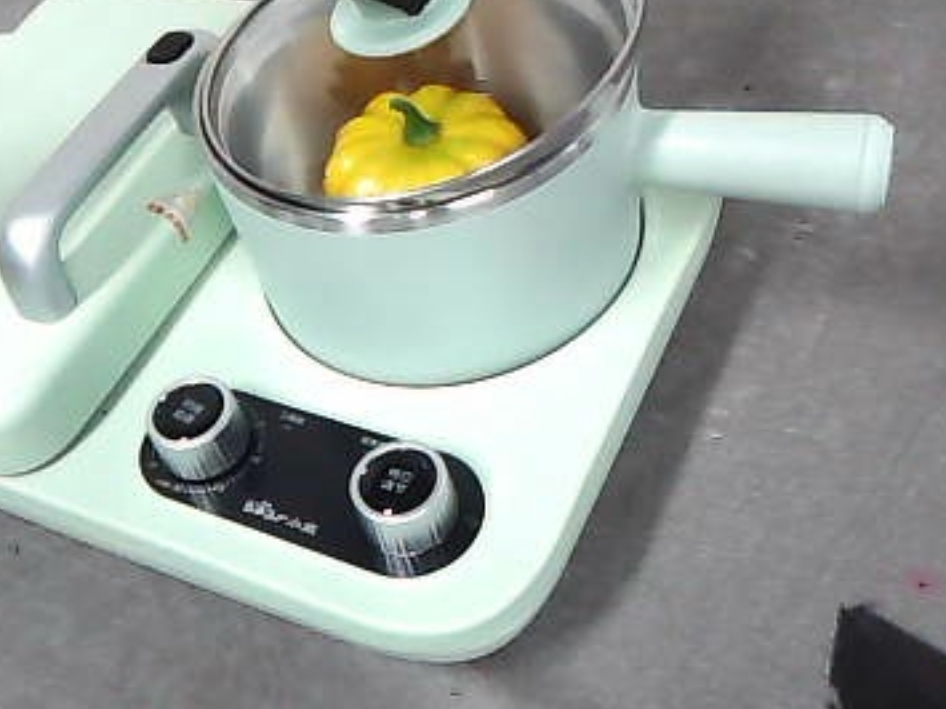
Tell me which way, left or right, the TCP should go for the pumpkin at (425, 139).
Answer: I'm going with right.
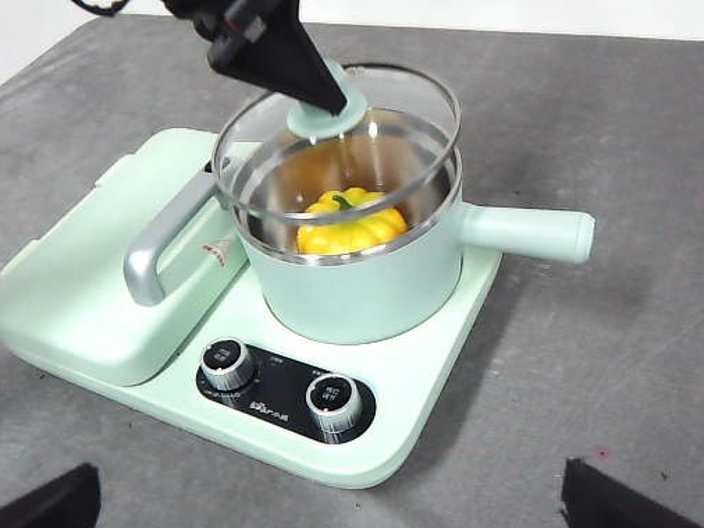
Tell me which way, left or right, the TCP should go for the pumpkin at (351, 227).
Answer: I'm going with right.
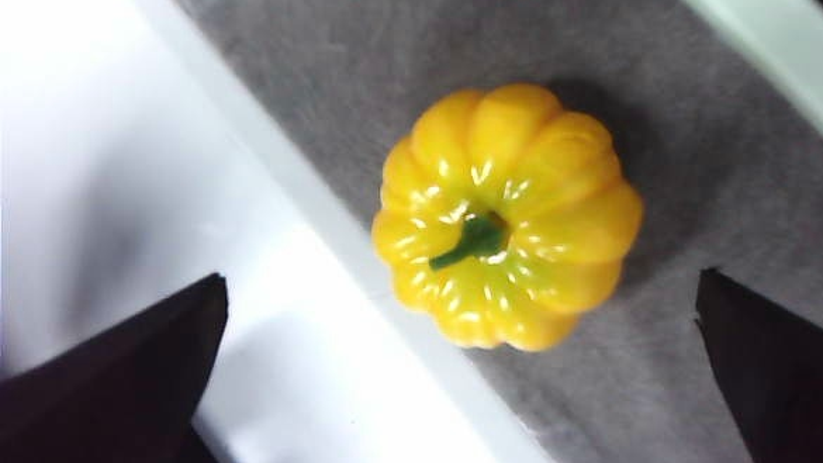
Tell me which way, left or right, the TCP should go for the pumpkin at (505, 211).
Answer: I'm going with right.
